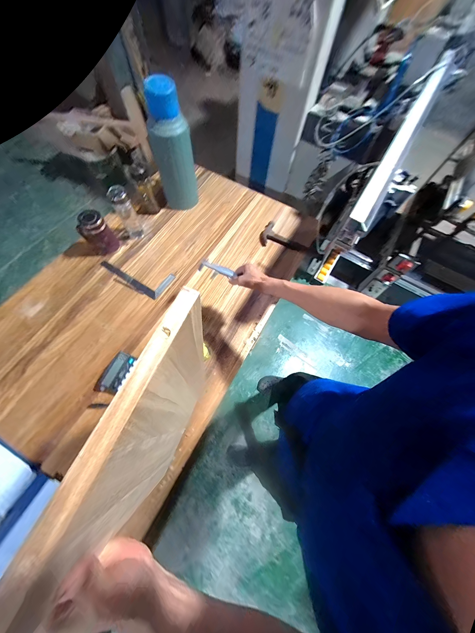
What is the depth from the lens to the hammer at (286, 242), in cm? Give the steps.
Edges: (259, 241), (323, 256)
True span parallel to the image plane ≈ 30.6 cm
Apparent span = √((323 - 259)² + (256 - 241)²) = 66 px
Focal length ≈ 210 px
Distance = focal length · true span / apparent span = 210 · 30.6 / 66 = 97.4 cm
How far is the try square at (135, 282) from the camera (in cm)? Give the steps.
Edges: (100, 263), (175, 278)
True span parallel to the image plane ≈ 30.9 cm
Apparent span = √((175 - 100)² + (278 - 263)²) = 76 px
Distance = focal length · true span / apparent span = 210 · 30.9 / 76 = 85.4 cm
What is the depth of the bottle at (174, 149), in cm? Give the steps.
Edges: (160, 73), (179, 210)
True span parallel to the image plane ≈ 54.6 cm
Apparent span = √((179 - 160)² + (210 - 73)²) = 138 px
Distance = focal length · true span / apparent span = 210 · 54.6 / 138 = 83.1 cm
